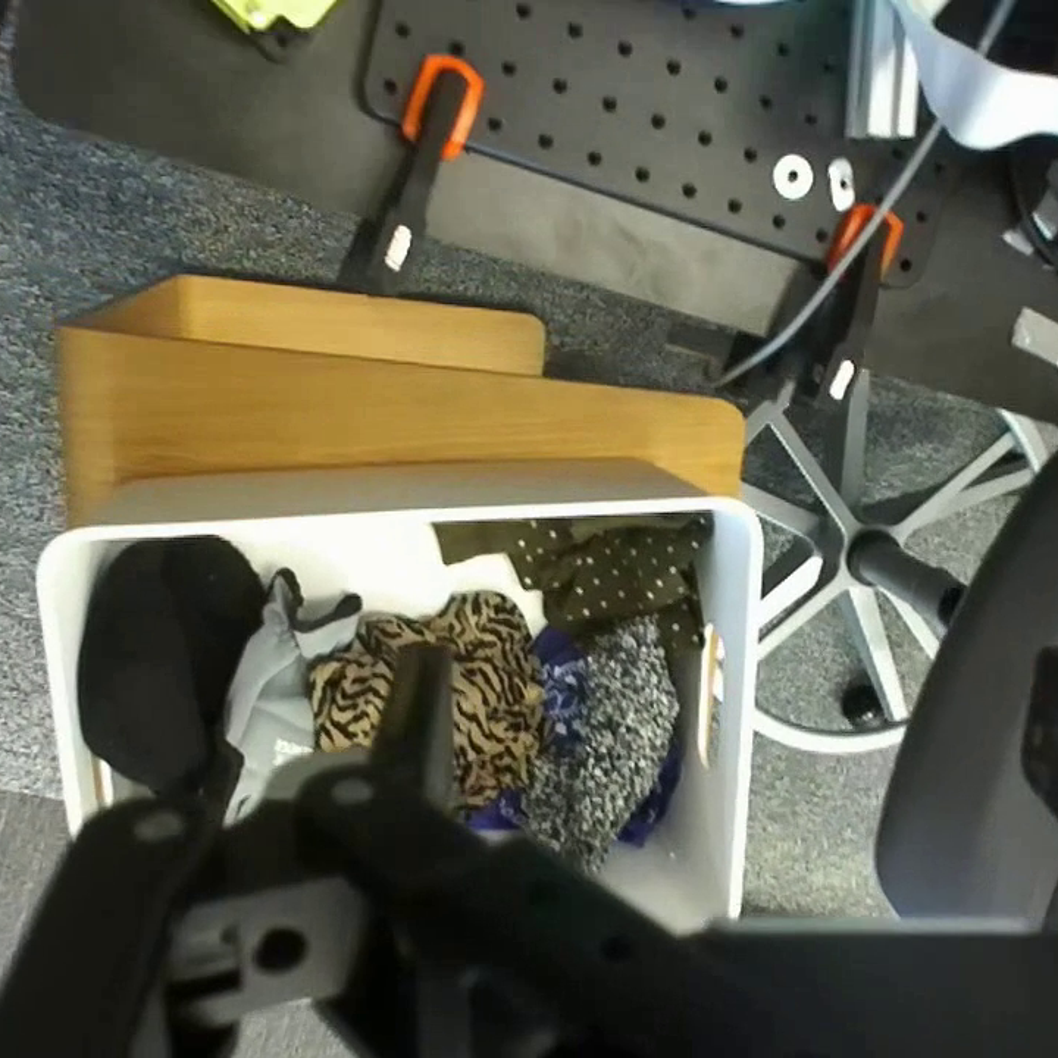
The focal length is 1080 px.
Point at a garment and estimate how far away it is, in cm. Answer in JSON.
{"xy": [265, 725], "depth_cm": 65.9}
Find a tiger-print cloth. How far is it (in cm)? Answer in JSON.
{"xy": [481, 626], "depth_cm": 73.0}
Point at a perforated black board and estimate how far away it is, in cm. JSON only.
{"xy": [657, 97], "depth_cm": 52.5}
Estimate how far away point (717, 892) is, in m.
0.685
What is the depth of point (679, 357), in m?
1.453
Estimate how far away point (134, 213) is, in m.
1.277
